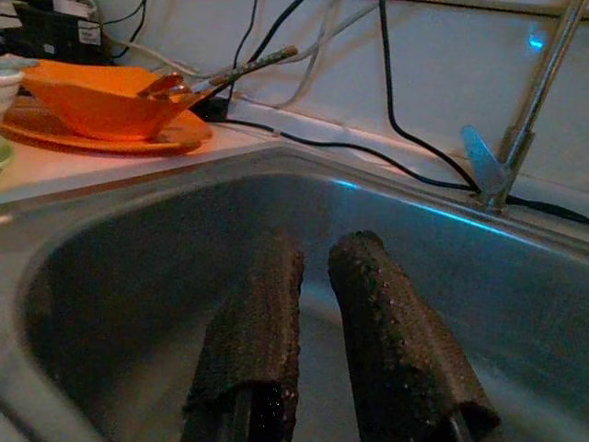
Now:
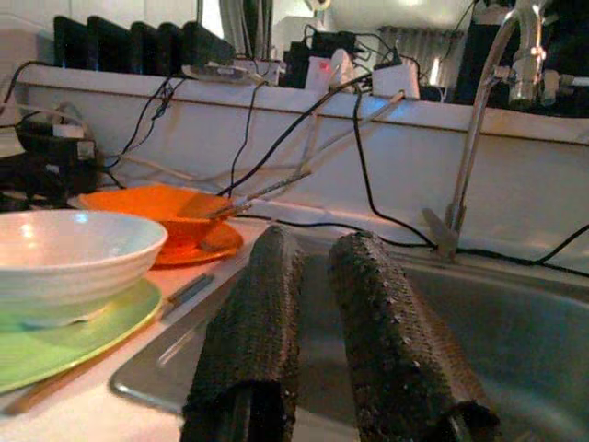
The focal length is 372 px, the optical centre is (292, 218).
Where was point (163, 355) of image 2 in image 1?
out of view
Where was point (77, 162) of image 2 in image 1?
[78, 45]
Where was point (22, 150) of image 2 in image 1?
[19, 24]
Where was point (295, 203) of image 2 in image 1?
[306, 114]
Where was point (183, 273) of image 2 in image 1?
[104, 162]
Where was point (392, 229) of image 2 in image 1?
[422, 159]
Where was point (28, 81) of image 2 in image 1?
out of view
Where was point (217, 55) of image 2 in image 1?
out of view
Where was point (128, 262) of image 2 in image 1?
out of view
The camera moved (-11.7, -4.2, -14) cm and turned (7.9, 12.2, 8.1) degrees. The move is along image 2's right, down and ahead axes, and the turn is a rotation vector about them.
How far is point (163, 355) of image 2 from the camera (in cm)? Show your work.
In image 1: out of view, so can't triangulate
Depth ≈ 28.6 cm
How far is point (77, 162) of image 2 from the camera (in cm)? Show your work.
In image 1: (78, 45)
Lens distortion: small
Without the rotation = (78, 45) rotated by (-7.9, -12.2, -8.1) degrees = (-51, 121)
Parallax in x = -51 - 77 = -128 px
Pixels from centre = -51 - 292 = -343 px
Depth = (focal length * move right - pixels from centre * move ahead) / parallax = (372 * (-11.7) - (-343) * (-14)) / (-128) = (-4352.4 - 4802) / (-128) = -9154.4 / (-128) = 71.5 cm
